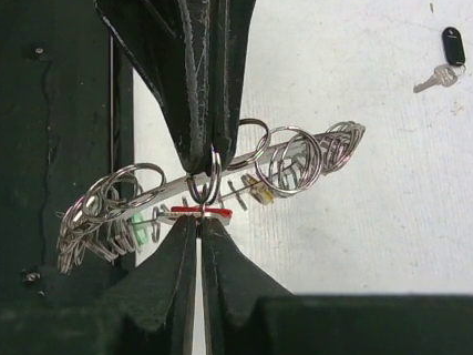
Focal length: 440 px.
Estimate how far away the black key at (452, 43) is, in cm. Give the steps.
Actual size: about 4.8 cm
Edge pixels: (449, 26), (457, 67)
Apparent size = sqrt((457 - 449)^2 + (67 - 26)^2) = 42 px
Depth = focal length * actual size / apparent size = 440 * 4.8 / 42 = 50.3 cm
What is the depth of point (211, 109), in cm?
12.3
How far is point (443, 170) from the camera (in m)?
0.449
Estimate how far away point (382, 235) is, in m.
0.431
